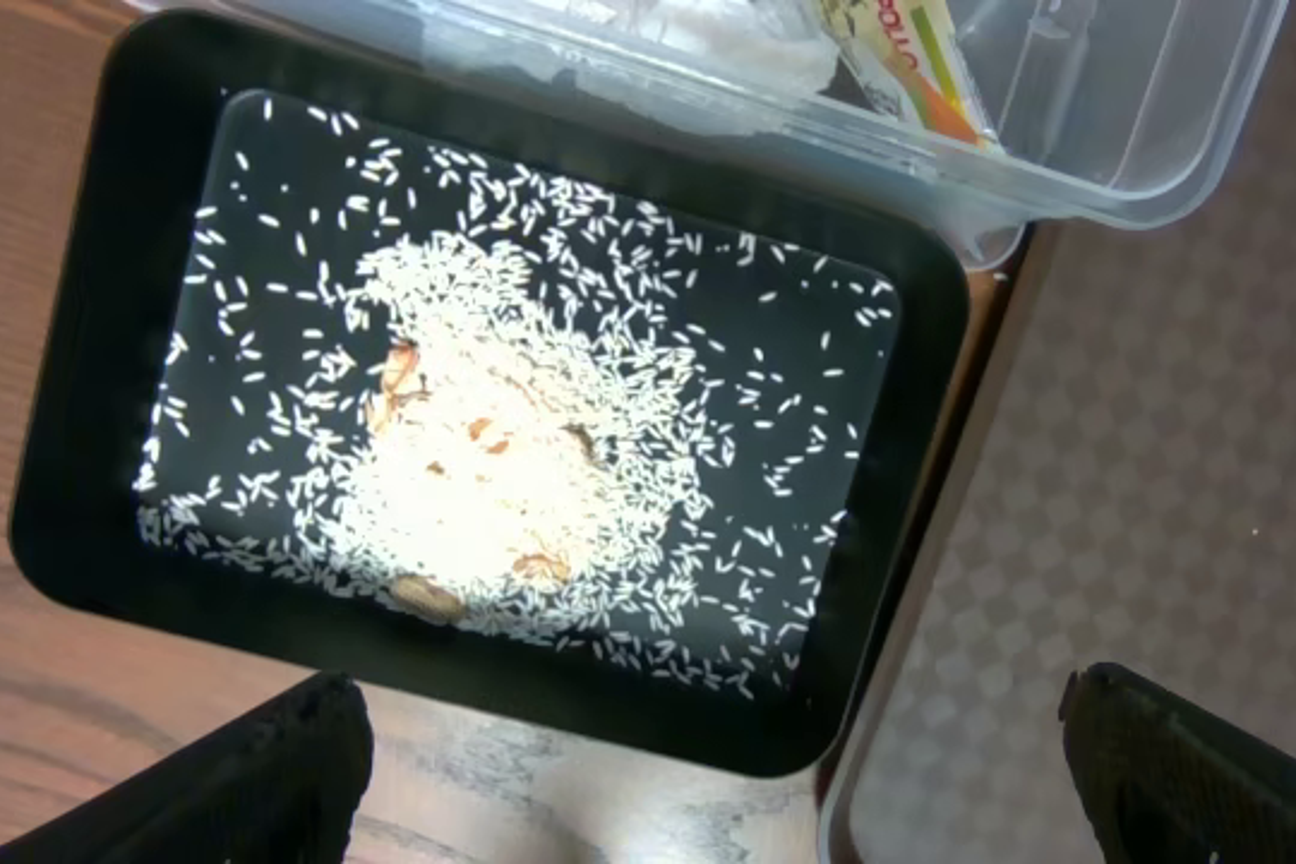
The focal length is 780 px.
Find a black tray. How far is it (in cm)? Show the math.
Pixel: (190, 58)
Edge pixels: (61, 288), (912, 497)
Span in pixels = √((912 - 61)² + (497 - 288)²) = 876 px
True span ≈ 27.9 cm
Depth = focal length × true span / span in pixels = 780 × 27.9 / 876 = 24.8 cm
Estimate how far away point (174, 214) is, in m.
0.263
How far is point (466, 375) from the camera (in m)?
0.279
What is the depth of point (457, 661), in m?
0.278
